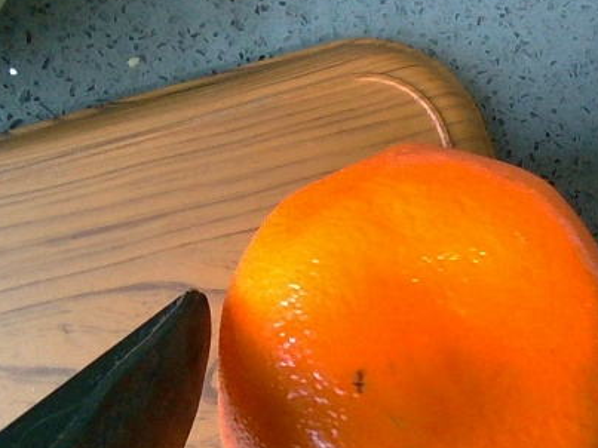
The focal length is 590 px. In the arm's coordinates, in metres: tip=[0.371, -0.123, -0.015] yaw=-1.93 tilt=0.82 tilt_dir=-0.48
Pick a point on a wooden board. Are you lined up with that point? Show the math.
Wooden board: pixel (66, 227)
Spot straight below the gripper: (440, 312)
Gap right in the picture ≈ -0.082 m
Gap up in the picture ≈ 0.022 m
Picture right, in the arm's axes = (cos(yaw), sin(yaw)) = (cos(-1.93), sin(-1.93)) = (-0.352, -0.936)
Picture up, in the arm's axes = (-sin(yaw), cos(yaw)) = (0.936, -0.352)
Move = gap right × picture right + gap up × picture up = -0.082 × (-0.352, -0.936) + 0.022 × (0.936, -0.352) = (0.049, 0.069) m
Goal = tip + move = (0.371, -0.123) + (0.049, 0.069) = (0.420, -0.054) m
Distance to move = √(0.049² + 0.069²) = 0.085 m
Lined up (within 0.02 m)? 0.085 ≥ 0.02, so no
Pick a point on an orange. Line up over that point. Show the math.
Orange: pixel (431, 365)
Spot straight below the gripper: (440, 312)
Gap right in the picture ≈ -0.005 m
Gap up in the picture ≈ -0.008 m
Picture right, in the arm's axes = (cos(yaw), sin(yaw)) = (cos(-1.93), sin(-1.93)) = (-0.352, -0.936)
Picture up, in the arm's axes = (-sin(yaw), cos(yaw)) = (0.936, -0.352)
Move = gap right × picture right + gap up × picture up = -0.005 × (-0.352, -0.936) + (-0.008) × (0.936, -0.352) = (-0.006, 0.007) m
Goal = tip + move = (0.371, -0.123) + (-0.006, 0.007) = (0.365, -0.116) m
Distance to move = √((-0.006)² + 0.007²) = 0.009 m
Lined up to begin with (within 0.02 m)? 0.009 < 0.02, so yes
